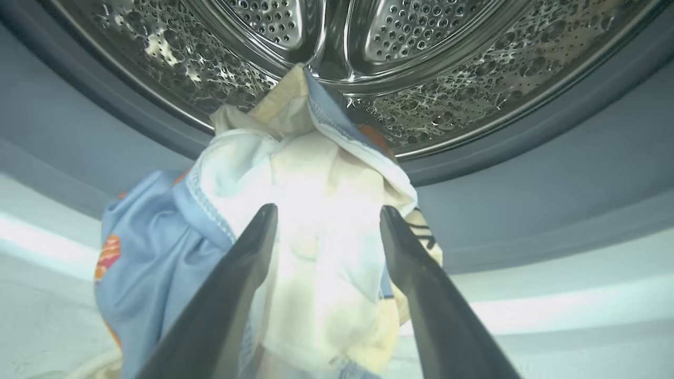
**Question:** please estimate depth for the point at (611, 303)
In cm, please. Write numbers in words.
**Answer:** Thirteen centimetres

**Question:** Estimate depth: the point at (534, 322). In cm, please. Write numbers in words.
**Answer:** Sixteen centimetres

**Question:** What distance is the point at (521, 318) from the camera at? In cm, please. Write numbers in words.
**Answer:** Sixteen centimetres

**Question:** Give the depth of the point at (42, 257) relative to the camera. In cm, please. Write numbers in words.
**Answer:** Eighteen centimetres

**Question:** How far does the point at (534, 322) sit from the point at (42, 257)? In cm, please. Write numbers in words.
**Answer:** Thirty-four centimetres

